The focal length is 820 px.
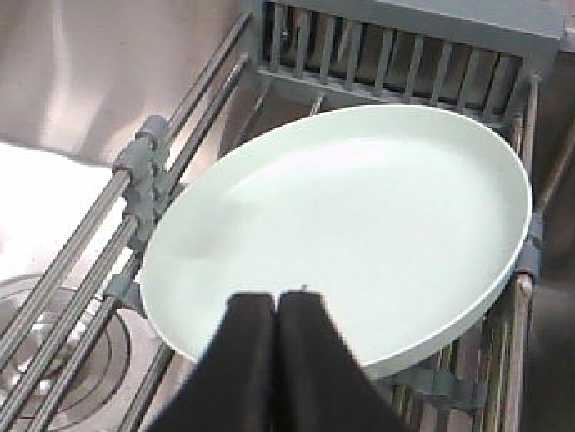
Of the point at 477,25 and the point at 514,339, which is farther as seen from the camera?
the point at 477,25

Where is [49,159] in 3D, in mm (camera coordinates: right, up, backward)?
(-185, 44, -648)

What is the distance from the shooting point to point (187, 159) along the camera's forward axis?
17.81 inches

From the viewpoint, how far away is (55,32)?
57.7 centimetres

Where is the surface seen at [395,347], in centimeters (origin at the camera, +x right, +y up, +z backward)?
(4.3, -5.1, -33.3)

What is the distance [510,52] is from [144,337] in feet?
0.964

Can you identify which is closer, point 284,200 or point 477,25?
point 284,200

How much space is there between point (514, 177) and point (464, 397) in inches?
3.90

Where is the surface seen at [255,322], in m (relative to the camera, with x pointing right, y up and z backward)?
(-0.004, -0.013, -0.107)

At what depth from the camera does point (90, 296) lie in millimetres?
358

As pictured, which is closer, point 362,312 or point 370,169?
point 362,312

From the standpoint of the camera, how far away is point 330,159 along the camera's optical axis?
447 mm

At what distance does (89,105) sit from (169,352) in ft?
0.928

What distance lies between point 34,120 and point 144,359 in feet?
0.700

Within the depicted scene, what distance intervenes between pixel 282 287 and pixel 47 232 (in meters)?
0.276

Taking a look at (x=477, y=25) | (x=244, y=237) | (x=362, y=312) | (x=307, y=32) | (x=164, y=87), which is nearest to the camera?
(x=362, y=312)

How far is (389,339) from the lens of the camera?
0.340 meters

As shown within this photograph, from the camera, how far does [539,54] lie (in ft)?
1.545

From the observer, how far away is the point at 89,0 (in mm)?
551

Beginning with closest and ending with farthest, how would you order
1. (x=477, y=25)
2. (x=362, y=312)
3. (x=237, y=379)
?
(x=237, y=379) < (x=362, y=312) < (x=477, y=25)

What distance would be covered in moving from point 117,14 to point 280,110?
13.0 cm

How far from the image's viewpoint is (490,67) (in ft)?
1.612

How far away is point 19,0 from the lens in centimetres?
56.8
